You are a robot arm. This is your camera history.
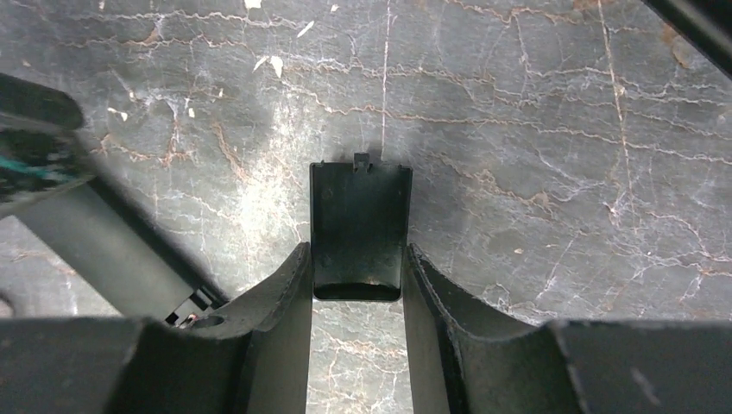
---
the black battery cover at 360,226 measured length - 5.9 centimeters.
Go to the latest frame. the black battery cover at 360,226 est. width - 3.7 centimeters.
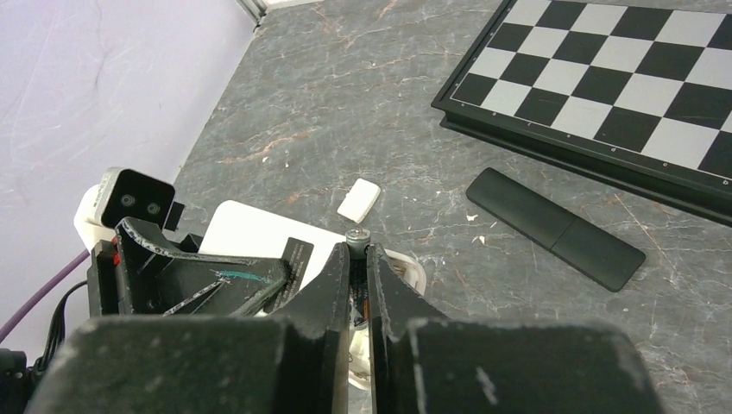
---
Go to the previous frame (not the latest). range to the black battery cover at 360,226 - 14.3 centimeters.
